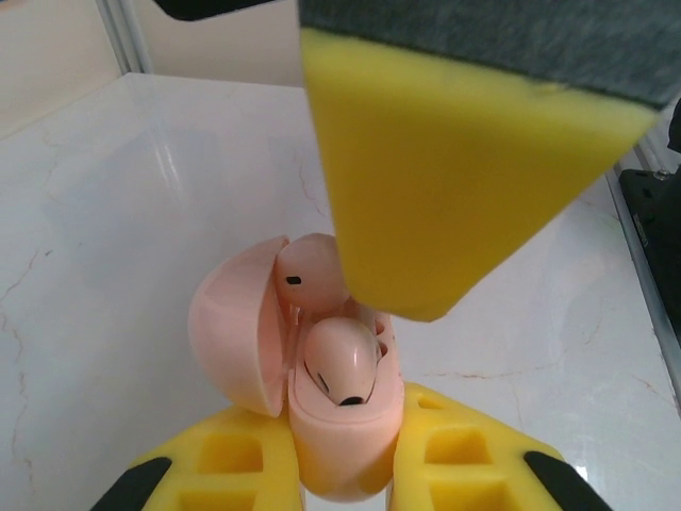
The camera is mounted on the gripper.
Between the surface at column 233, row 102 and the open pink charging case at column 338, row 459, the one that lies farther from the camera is the surface at column 233, row 102.
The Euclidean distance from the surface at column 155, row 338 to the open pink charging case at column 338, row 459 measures 25.7 centimeters.
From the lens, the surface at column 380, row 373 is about 7.5 centimeters away.
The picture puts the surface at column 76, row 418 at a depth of 24.6 centimeters.
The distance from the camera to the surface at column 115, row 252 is 35.7 centimeters.
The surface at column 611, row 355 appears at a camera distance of 27.2 centimeters.
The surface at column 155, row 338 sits 29.0 centimeters from the camera.
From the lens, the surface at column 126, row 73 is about 69.8 centimeters away.
